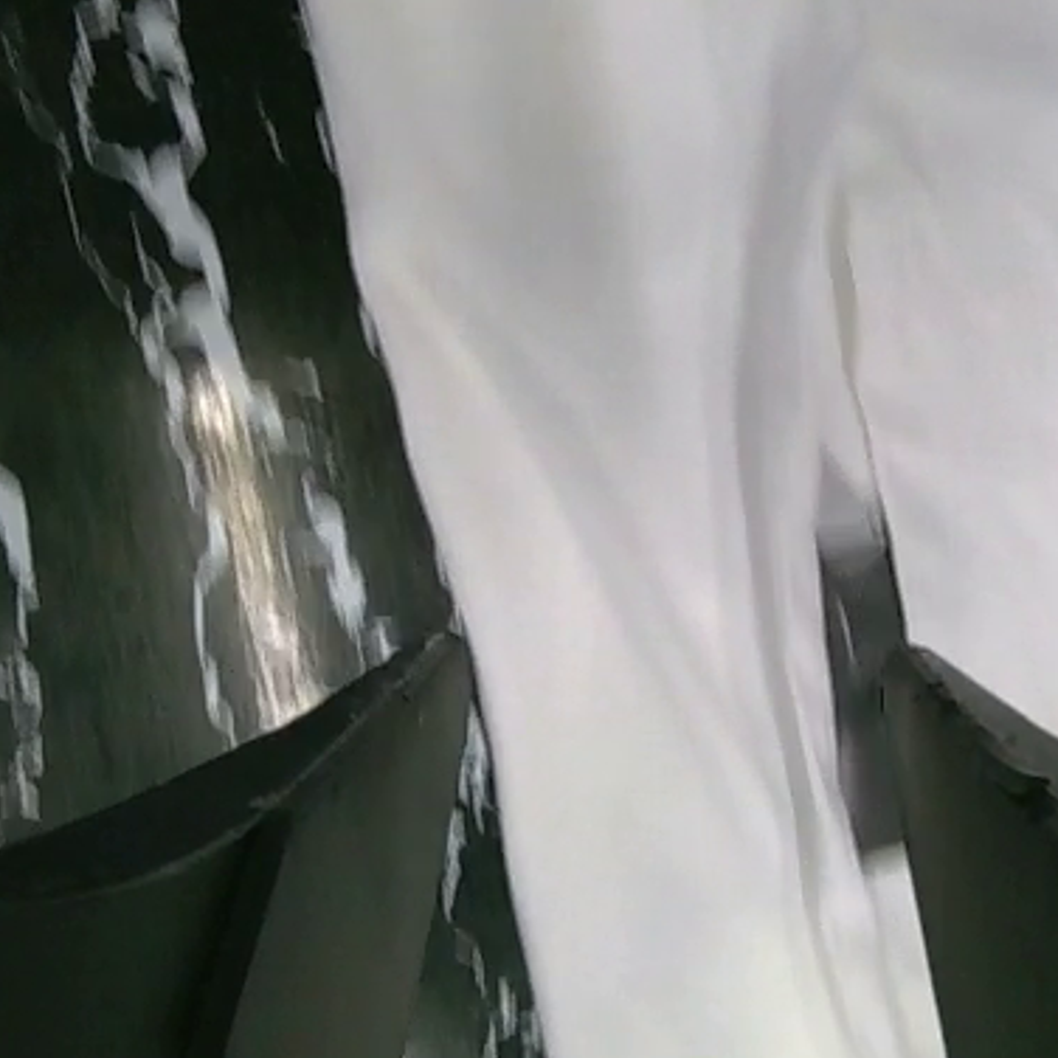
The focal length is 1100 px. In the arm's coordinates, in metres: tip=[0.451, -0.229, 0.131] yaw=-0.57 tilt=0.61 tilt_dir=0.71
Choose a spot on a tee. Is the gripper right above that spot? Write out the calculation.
Tee: pixel (910, 260)
Where the gripper would land: (583, 469)
Error right in the picture ≈ 0.077 m
Error up in the picture ≈ 0.048 m
Picture right, in the arm's axes = (cos(yaw), sin(yaw)) = (cos(-0.57), sin(-0.57)) = (0.842, -0.540)
Picture up, in the arm's axes = (-sin(yaw), cos(yaw)) = (0.540, 0.842)
Move = error right * picture right + error up * picture up = 0.077 * (0.842, -0.540) + 0.048 * (0.540, 0.842) = (0.091, -0.001) m
Goal = tip + move = (0.451, -0.229) + (0.091, -0.001) = (0.542, -0.230) m
Distance to move = sqrt(0.091^2 + (-0.001)^2) = 0.091 m
Lined up (within 0.02 m)? 0.091 >= 0.02, so no
